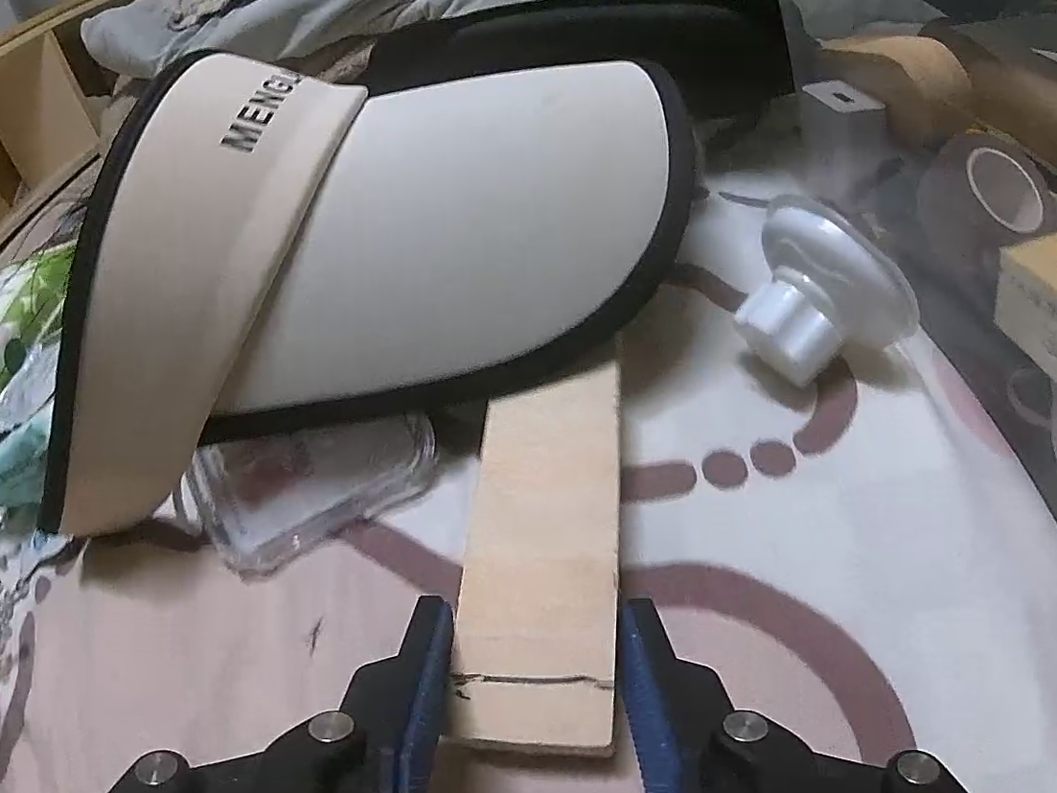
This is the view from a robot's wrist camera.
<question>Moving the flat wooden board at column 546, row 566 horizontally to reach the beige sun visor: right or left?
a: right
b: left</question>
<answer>b</answer>
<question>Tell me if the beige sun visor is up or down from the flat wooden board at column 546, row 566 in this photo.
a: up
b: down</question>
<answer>a</answer>
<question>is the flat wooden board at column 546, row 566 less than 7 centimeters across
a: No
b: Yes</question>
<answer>b</answer>
